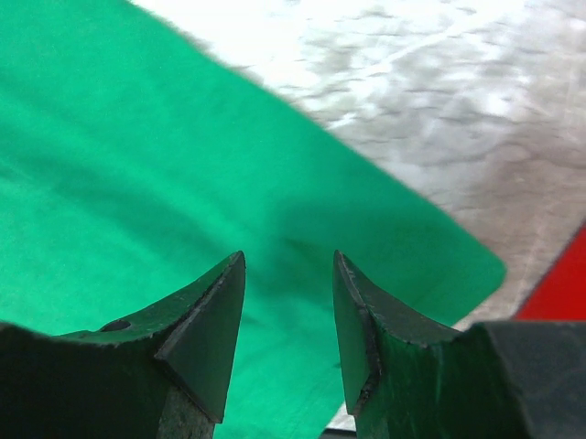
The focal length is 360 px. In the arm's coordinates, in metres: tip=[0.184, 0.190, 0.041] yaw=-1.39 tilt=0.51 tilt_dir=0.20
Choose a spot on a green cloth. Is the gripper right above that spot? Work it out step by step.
Green cloth: pixel (149, 164)
Spot straight below the gripper: (291, 232)
Gap right in the image ≈ -0.065 m
Gap up in the image ≈ 0.035 m
Image right, in the arm's axes = (cos(yaw), sin(yaw)) = (cos(-1.39), sin(-1.39)) = (0.180, -0.984)
Image up, in the arm's axes = (-sin(yaw), cos(yaw)) = (0.984, 0.180)
Move = gap right × image right + gap up × image up = -0.065 × (0.180, -0.984) + 0.035 × (0.984, 0.180) = (0.023, 0.070) m
Target = tip + move = (0.184, 0.190) + (0.023, 0.070) = (0.207, 0.260) m
Distance to move = √(0.023² + 0.070²) = 0.074 m
Lined up (within 0.02 m)? 0.074 ≥ 0.02, so no
